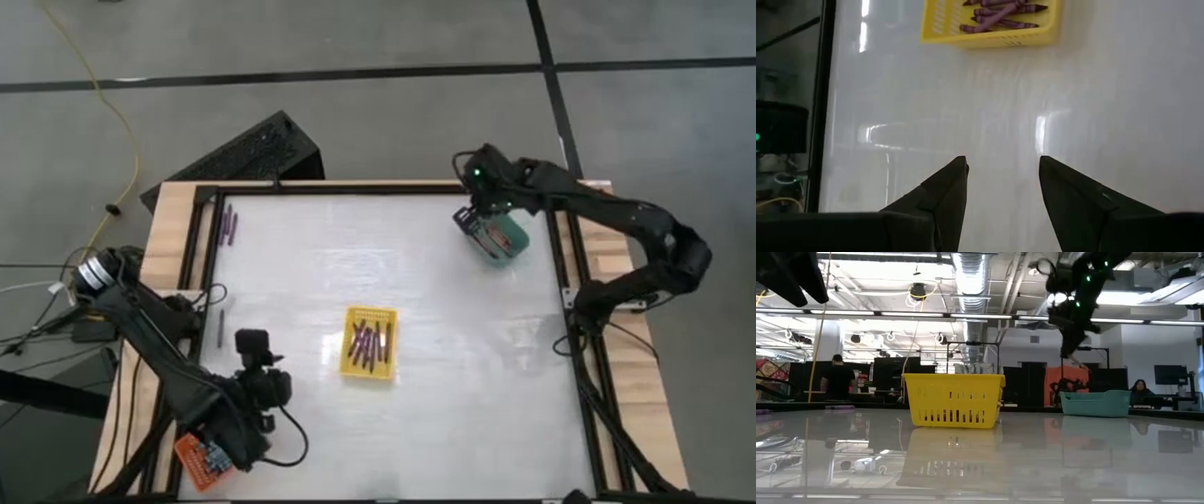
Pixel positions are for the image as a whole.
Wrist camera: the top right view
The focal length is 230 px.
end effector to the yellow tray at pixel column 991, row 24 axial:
18 cm
